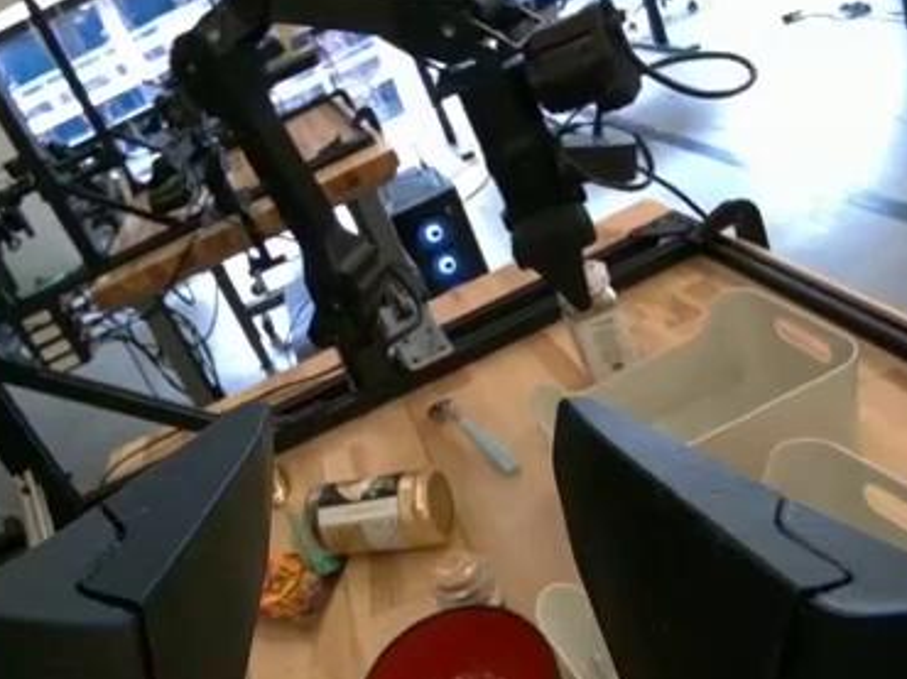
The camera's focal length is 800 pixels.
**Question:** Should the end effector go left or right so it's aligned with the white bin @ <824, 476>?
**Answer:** right

